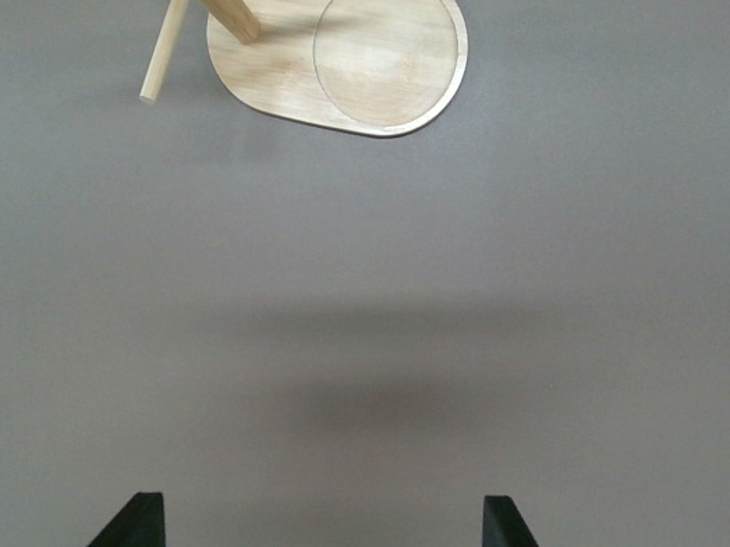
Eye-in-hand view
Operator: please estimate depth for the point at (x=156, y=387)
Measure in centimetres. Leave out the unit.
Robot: 51.3
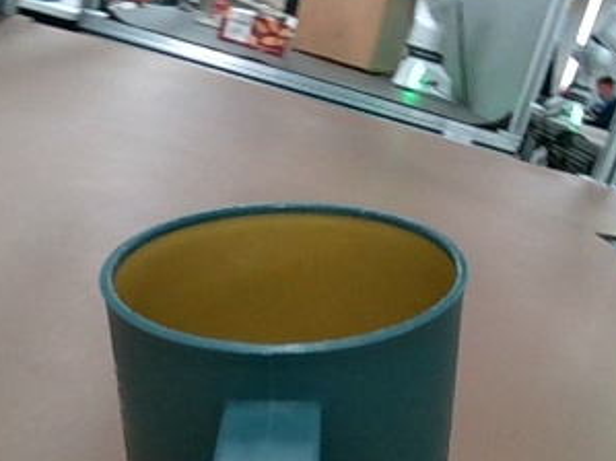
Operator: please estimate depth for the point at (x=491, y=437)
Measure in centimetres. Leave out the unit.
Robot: 35.1
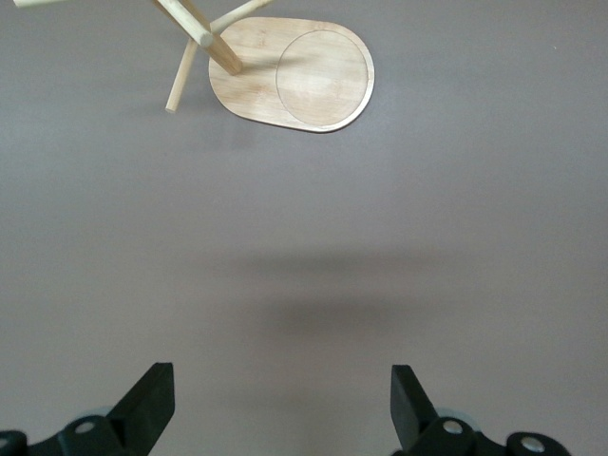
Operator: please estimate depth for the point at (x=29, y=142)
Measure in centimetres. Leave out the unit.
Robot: 53.1
